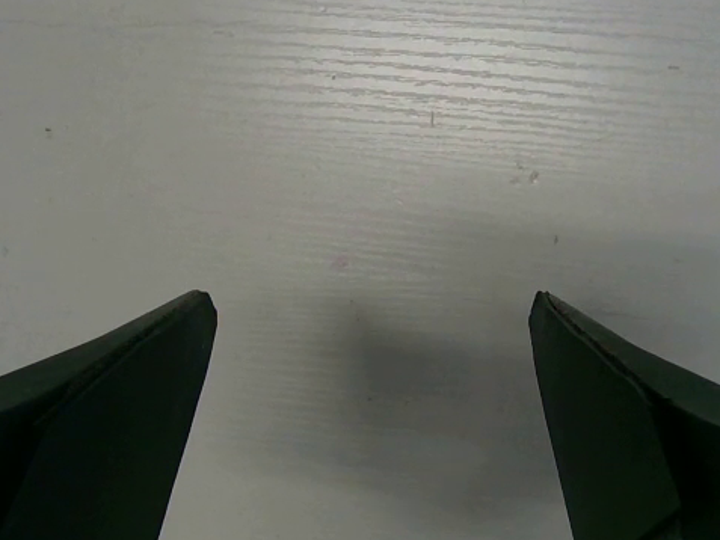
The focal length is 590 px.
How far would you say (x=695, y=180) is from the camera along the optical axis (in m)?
0.19

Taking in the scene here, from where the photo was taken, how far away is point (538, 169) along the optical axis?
0.20m

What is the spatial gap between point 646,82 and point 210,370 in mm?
189

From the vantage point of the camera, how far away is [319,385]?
0.746 feet

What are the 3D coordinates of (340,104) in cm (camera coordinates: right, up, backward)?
(-0.7, 5.9, -20.8)

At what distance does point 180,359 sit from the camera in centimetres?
13.2

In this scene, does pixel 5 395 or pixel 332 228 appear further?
pixel 332 228

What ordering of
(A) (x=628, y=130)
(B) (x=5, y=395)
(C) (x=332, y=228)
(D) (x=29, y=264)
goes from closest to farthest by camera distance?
(B) (x=5, y=395)
(A) (x=628, y=130)
(C) (x=332, y=228)
(D) (x=29, y=264)

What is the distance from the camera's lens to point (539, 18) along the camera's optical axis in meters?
0.19

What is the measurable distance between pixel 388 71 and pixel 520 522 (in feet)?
0.56

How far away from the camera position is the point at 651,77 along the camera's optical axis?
0.18 meters

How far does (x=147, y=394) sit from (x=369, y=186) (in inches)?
4.64

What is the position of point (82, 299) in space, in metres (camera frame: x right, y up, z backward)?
(-0.111, -0.012, -0.243)

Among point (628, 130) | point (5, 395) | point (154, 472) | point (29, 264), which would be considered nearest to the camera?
point (5, 395)

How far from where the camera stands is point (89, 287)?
24.1 cm

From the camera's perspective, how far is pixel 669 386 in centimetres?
8.5

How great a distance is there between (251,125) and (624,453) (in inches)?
6.69

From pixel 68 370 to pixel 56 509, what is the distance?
0.80 inches

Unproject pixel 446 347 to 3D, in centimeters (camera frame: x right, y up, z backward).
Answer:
(3.1, -2.8, -21.4)

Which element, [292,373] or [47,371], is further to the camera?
[292,373]

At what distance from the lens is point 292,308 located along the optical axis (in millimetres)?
224

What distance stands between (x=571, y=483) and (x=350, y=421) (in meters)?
0.12

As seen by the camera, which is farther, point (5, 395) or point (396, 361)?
point (396, 361)
